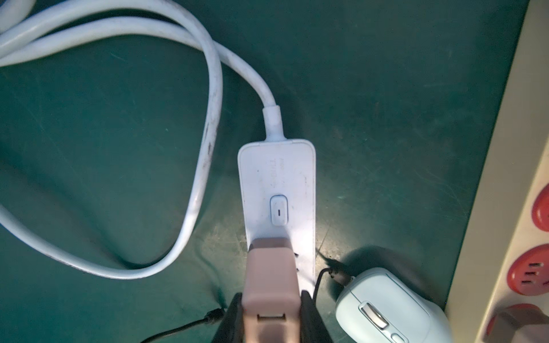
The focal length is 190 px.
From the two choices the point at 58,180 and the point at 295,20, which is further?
the point at 58,180

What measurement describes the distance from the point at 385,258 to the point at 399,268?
0.049 ft

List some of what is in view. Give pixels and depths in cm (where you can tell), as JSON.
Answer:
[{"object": "white power strip", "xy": [279, 177], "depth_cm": 11.0}, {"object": "pink adapter", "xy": [269, 267]}, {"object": "mat", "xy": [386, 119], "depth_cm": 12.4}]

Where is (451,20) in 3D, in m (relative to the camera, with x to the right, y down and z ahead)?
(0.100, -0.087, 0.107)

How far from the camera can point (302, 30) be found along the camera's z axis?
111 millimetres

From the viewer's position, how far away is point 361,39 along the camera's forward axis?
0.111m

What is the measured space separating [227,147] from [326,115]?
69 millimetres

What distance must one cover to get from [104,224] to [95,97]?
0.089m

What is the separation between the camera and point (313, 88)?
119 mm

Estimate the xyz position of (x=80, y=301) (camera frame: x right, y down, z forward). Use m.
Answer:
(-0.178, 0.099, 0.178)

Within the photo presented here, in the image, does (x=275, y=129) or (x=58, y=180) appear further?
(x=58, y=180)

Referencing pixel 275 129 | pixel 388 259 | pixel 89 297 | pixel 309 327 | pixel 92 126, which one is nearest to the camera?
pixel 309 327

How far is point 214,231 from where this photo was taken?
0.151 metres

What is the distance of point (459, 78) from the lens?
0.379 feet

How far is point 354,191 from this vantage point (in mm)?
139

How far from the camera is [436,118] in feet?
0.402

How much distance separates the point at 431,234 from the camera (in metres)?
0.147

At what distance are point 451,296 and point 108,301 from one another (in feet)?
0.985
